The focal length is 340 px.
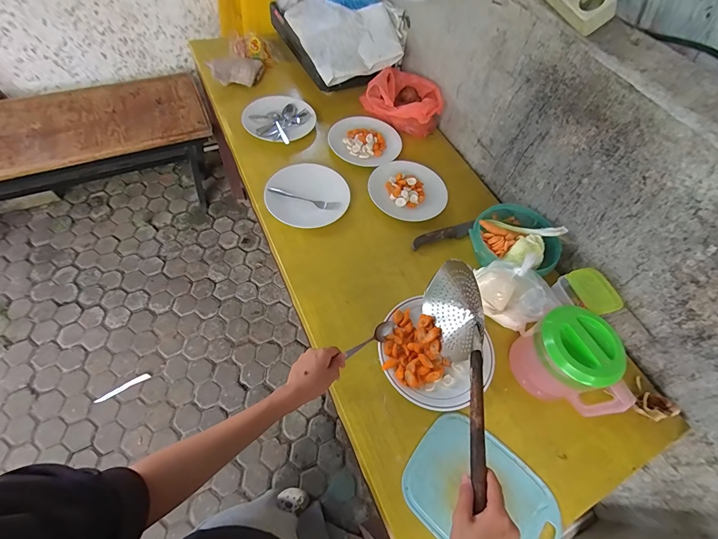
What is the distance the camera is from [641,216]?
0.64 m

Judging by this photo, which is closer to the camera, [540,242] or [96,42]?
[540,242]

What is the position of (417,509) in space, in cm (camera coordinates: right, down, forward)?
(9.3, 38.4, 54.9)

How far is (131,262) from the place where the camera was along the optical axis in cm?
165.9

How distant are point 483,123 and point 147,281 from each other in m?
1.56

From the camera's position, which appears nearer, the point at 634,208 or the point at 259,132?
the point at 634,208

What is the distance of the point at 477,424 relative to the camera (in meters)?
0.47

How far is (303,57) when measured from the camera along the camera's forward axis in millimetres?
1102

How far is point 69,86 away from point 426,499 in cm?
208.2

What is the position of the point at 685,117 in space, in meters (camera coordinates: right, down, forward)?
(0.511, -0.238, 0.537)

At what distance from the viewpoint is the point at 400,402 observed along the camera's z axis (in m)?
0.65

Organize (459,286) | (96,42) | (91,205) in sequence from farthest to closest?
(91,205) > (96,42) > (459,286)

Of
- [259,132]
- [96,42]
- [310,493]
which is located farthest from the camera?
[96,42]

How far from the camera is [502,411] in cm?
65.4

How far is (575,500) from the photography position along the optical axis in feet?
1.92

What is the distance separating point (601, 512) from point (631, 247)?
0.86m

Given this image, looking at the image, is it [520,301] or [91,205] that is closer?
[520,301]

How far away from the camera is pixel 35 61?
1387 mm

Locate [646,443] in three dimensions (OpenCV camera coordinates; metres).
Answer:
(0.530, 0.321, 0.632)

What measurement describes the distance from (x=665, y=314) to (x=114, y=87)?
1989mm

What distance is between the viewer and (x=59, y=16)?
1.29 metres

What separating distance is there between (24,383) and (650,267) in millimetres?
2063

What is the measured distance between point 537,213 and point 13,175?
68.89 inches
